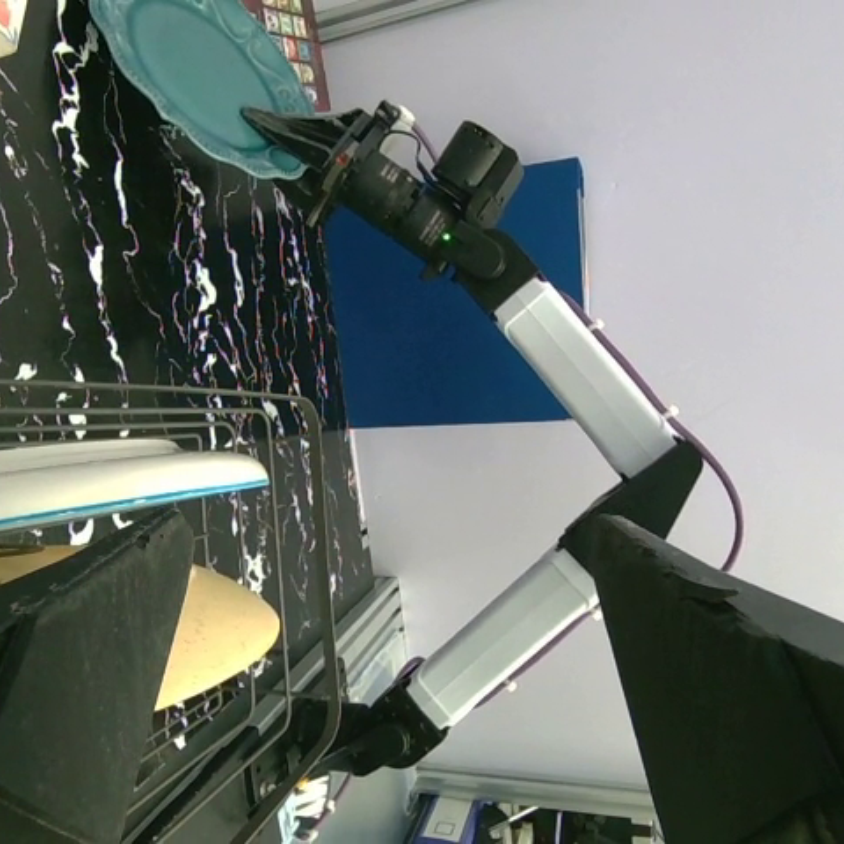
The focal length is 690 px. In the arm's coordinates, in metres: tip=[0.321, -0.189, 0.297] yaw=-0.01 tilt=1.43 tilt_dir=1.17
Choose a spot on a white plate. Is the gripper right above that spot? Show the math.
White plate: at (6, 496)
Spot straight below the gripper: (52, 533)
Gap right in the picture ≈ -0.009 m
Gap up in the picture ≈ 0.009 m
Picture right, in the arm's axes = (cos(yaw), sin(yaw)) = (cos(-0.01), sin(-0.01)) = (1.000, -0.010)
Picture up, in the arm's axes = (-sin(yaw), cos(yaw)) = (0.010, 1.000)
Move = gap right × picture right + gap up × picture up = -0.009 × (1.000, -0.010) + 0.009 × (0.010, 1.000) = (-0.009, 0.009) m
Goal = tip + move = (0.321, -0.189) + (-0.009, 0.009) = (0.312, -0.180) m
Length of the move = √((-0.009)² + 0.009²) = 0.013 m
Lined up (within 0.02 m)? 0.013 < 0.02, so yes
